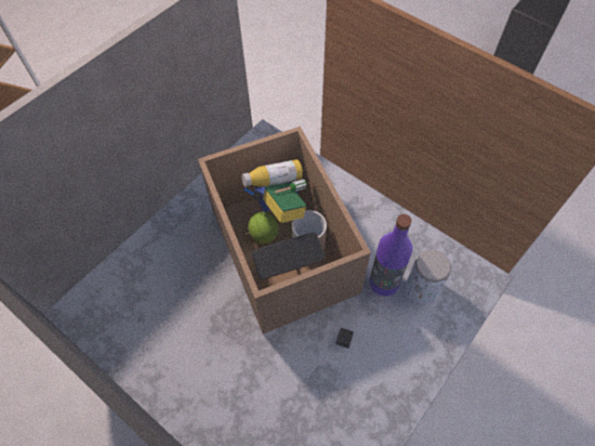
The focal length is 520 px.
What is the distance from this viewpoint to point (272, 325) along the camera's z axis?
1.204 metres

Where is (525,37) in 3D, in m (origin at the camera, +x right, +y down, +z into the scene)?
(1.006, -0.818, 2.247)

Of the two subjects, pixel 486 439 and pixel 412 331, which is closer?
pixel 412 331

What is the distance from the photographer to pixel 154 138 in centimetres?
131.6

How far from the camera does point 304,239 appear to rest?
3.983 feet

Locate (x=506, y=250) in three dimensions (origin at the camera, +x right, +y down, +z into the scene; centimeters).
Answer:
(71.7, 9.4, 175.6)

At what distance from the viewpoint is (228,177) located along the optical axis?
1.299 metres

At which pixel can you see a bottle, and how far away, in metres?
[391, 258], 1.106 metres

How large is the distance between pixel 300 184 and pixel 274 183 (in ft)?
0.203

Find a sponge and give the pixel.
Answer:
(284, 203)

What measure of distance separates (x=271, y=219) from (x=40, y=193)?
1.690ft

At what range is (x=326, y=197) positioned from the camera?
121.7cm

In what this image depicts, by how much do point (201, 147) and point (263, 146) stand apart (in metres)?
0.316

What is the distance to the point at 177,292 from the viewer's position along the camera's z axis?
1.281 m

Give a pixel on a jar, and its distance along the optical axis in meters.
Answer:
(428, 276), 1.143 meters

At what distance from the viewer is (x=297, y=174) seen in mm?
1238

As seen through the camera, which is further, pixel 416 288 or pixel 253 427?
pixel 416 288

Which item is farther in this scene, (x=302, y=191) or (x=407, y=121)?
(x=407, y=121)

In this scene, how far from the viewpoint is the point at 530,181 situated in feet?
4.814

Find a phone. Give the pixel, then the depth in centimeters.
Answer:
(287, 255), 119.8 centimeters

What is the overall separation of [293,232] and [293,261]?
0.279ft
